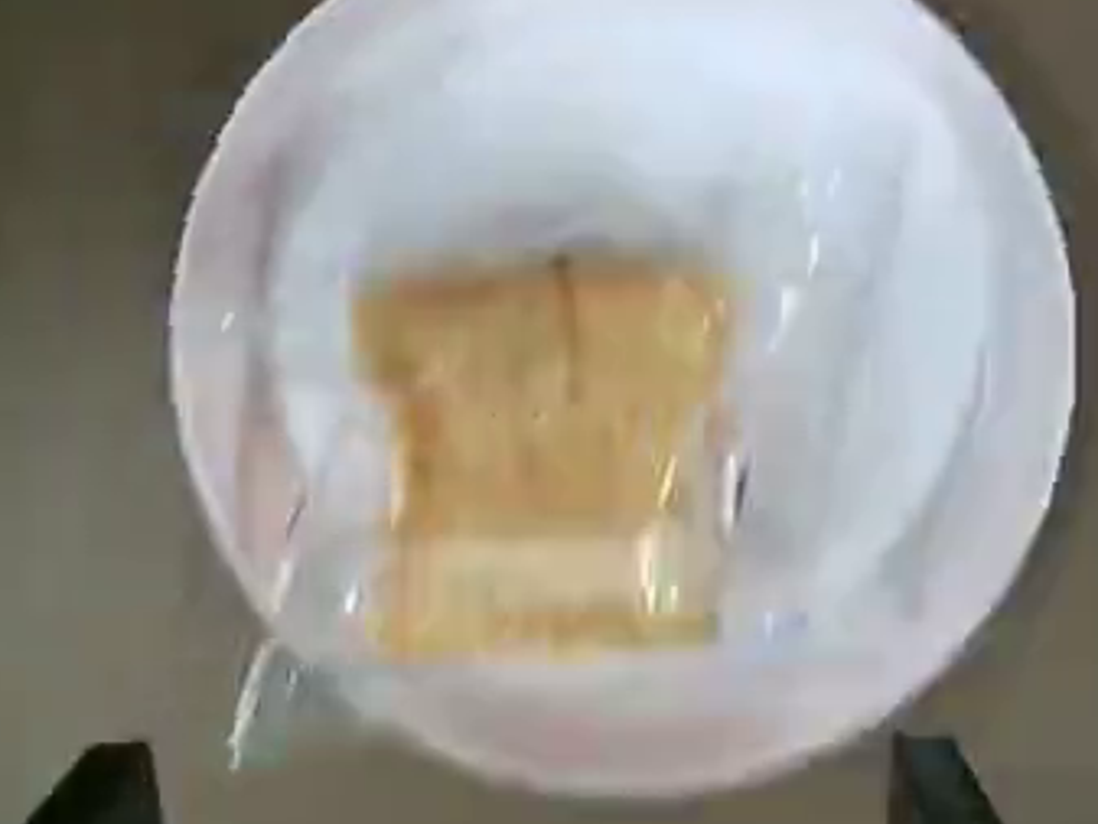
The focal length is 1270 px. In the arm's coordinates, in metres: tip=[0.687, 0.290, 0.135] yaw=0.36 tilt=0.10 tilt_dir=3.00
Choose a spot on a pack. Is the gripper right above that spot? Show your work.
Pack: at (532, 444)
Spot straight below the gripper: (615, 518)
Gap right in the picture: about -0.017 m
Gap up in the picture: about 0.016 m
Picture right, in the arm's axes = (cos(yaw), sin(yaw)) = (cos(0.36), sin(0.36)) = (0.936, 0.352)
Picture up, in the arm's axes = (-sin(yaw), cos(yaw)) = (-0.352, 0.936)
Move = gap right * picture right + gap up * picture up = -0.017 * (0.936, 0.352) + 0.016 * (-0.352, 0.936) = (-0.022, 0.009) m
Target = tip + move = (0.687, 0.290) + (-0.022, 0.009) = (0.665, 0.299) m
Distance to move = sqrt((-0.022)^2 + 0.009^2) = 0.024 m
Lined up (within 0.02 m)? 0.024 >= 0.02, so no
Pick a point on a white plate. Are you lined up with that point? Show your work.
White plate: at (926, 170)
Spot straight below the gripper: (615, 518)
Gap right in the picture: about 0.066 m
Gap up in the picture: about 0.075 m
Picture right, in the arm's axes = (cos(yaw), sin(yaw)) = (cos(0.36), sin(0.36)) = (0.936, 0.352)
Picture up, in the arm's axes = (-sin(yaw), cos(yaw)) = (-0.352, 0.936)
Move = gap right * picture right + gap up * picture up = 0.066 * (0.936, 0.352) + 0.075 * (-0.352, 0.936) = (0.035, 0.093) m
Target = tip + move = (0.687, 0.290) + (0.035, 0.093) = (0.722, 0.383) m
Distance to move = sqrt(0.035^2 + 0.093^2) = 0.099 m
Lined up (within 0.02 m)? 0.099 >= 0.02, so no
